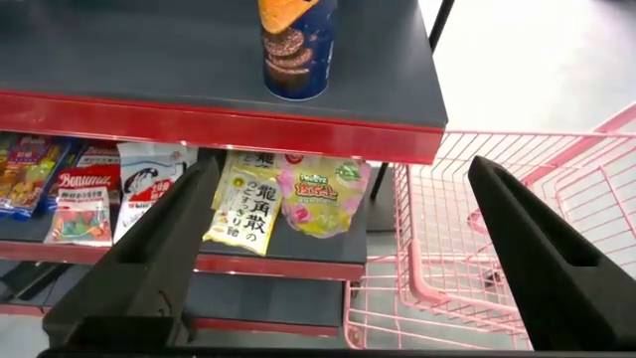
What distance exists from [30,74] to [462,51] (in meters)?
2.181

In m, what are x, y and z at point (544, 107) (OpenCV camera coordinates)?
(1.271, -0.402, 1.792)

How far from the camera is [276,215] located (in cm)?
69.0

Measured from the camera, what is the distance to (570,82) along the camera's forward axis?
1.936 meters

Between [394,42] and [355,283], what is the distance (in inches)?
33.15

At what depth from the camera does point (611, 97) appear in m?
1.887

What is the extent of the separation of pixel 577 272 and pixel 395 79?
30.0cm

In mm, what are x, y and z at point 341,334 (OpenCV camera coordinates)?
(82, 481, 1013)

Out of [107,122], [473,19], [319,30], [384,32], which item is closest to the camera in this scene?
[319,30]

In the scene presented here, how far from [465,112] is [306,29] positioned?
66.46 inches

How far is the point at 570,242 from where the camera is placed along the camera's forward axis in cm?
8.3

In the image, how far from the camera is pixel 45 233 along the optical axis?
0.646 meters

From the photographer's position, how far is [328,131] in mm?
315

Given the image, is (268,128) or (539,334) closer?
(539,334)

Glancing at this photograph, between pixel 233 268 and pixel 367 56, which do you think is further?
pixel 233 268

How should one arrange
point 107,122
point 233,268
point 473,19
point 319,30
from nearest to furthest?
point 319,30
point 107,122
point 233,268
point 473,19

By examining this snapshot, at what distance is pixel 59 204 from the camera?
654mm

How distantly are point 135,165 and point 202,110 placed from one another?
0.470 meters

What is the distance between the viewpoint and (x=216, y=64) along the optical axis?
339mm

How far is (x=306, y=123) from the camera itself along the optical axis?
1.020ft

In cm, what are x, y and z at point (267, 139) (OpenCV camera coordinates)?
(-4.6, -3.9, 31.8)

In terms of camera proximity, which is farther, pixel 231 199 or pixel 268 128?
pixel 231 199

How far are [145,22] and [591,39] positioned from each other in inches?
113.20
